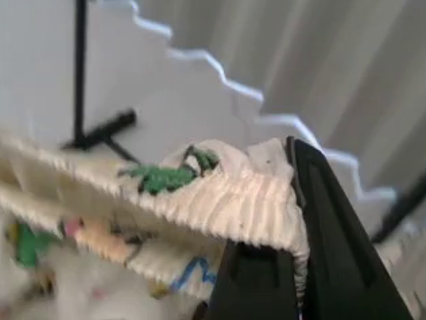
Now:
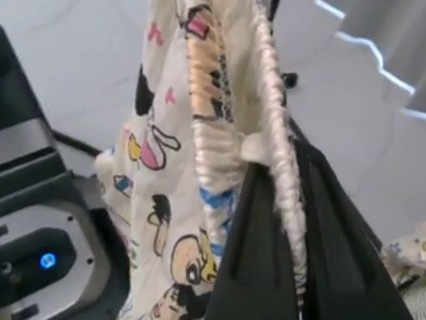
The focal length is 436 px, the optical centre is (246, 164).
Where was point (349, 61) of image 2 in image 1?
[190, 77]
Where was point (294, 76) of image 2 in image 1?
[130, 114]
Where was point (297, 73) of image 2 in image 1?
[134, 108]
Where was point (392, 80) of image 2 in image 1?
[238, 89]
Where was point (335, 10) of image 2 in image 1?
[159, 27]
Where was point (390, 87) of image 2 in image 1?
[237, 98]
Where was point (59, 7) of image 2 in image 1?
out of view
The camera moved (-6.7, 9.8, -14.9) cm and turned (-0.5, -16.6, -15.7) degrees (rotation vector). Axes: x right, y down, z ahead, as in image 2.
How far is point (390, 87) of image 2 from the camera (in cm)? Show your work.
Same point in image 1: (237, 98)
Lens distortion: small
Without the rotation = (237, 98) rotated by (0.5, 16.6, 15.7) degrees = (385, 109)
Disparity in y = 109 − 87 = 22 px
Pixels from centre = 109 − 164 = -55 px
Depth = (focal length × move down − pixels from centre × move ahead) ÷ disparity = (436 × 9.8 − (-55) × (-14.9)) ÷ 22 = (4272.8 − 819.5) ÷ 22 = 3453.3 ÷ 22 = 157.0 cm
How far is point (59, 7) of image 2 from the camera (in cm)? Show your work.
Same point in image 1: out of view, so can't triangulate
Depth ≈ 137.4 cm
